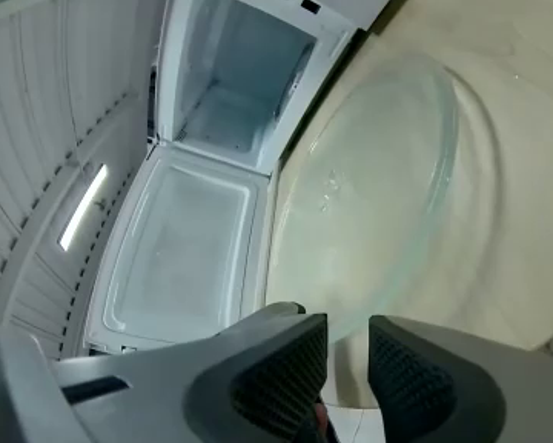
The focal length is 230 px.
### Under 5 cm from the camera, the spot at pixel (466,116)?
no

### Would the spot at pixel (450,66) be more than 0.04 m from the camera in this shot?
yes

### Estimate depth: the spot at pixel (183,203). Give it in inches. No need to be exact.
The spot at pixel (183,203) sits about 17 in away.

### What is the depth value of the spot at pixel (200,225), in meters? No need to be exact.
0.42 m or so.

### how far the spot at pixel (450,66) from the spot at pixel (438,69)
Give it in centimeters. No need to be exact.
Somewhere around 1 cm.

